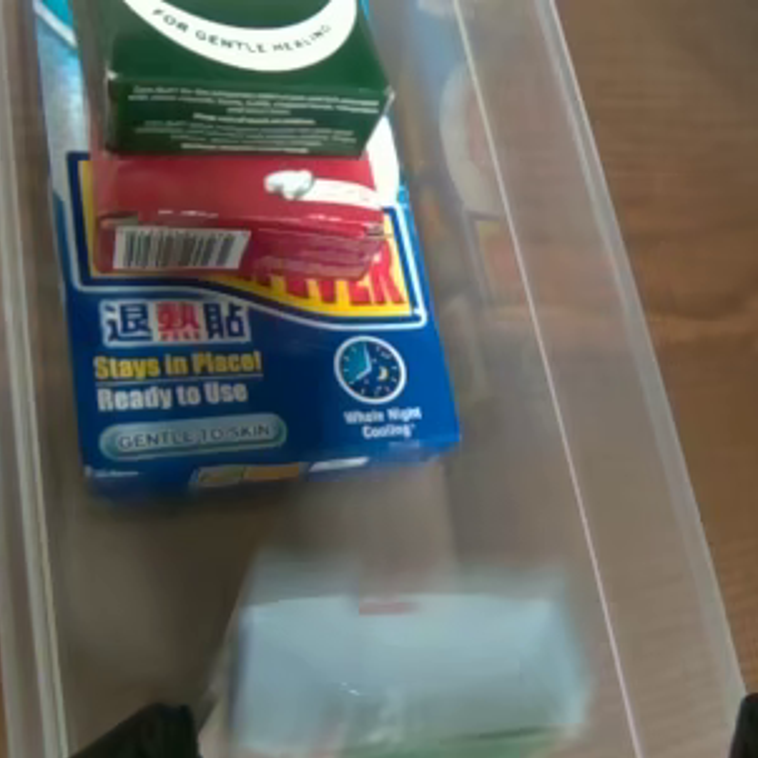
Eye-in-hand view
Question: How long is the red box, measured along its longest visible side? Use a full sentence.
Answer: End to end, the red box spans about 2.6 inches.

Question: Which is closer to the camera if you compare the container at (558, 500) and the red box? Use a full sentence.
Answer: In the comparison between the container at (558, 500) and the red box, the closer to the camera is the red box.

